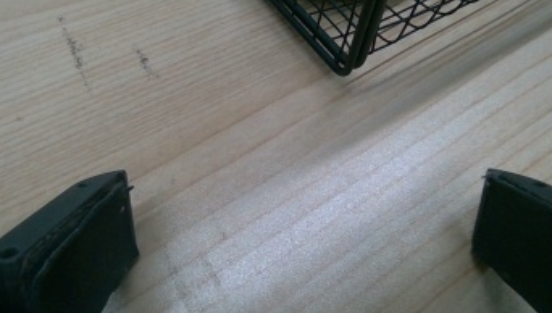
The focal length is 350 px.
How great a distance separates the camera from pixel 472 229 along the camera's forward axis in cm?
9.9

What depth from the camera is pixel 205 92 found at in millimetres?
119

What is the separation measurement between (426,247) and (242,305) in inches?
2.06

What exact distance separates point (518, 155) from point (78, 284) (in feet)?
0.41

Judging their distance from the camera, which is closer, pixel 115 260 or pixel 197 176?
pixel 115 260

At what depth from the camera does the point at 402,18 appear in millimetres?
134

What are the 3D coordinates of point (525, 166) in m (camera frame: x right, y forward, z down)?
(0.076, 0.109, 0.003)

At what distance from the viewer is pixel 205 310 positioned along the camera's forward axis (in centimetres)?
8.8

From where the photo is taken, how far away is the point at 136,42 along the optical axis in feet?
0.42

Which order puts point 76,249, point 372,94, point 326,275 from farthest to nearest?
point 372,94 → point 326,275 → point 76,249

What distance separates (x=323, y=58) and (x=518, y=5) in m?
0.09

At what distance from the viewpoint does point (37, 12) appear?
137 millimetres

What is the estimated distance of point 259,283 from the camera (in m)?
0.09

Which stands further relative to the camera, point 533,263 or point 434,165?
point 434,165

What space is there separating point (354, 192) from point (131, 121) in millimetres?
75

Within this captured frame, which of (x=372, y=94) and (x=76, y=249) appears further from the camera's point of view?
(x=372, y=94)

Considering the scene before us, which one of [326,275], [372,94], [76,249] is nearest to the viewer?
[76,249]

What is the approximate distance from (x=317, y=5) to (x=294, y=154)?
0.07 m

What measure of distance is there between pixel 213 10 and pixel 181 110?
0.05 meters

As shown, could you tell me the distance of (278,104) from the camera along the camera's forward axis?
11.8 cm

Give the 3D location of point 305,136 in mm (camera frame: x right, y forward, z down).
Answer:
(9, 112, -6)

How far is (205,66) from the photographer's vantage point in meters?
0.12

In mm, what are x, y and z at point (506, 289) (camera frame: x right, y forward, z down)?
(60, 92, 35)
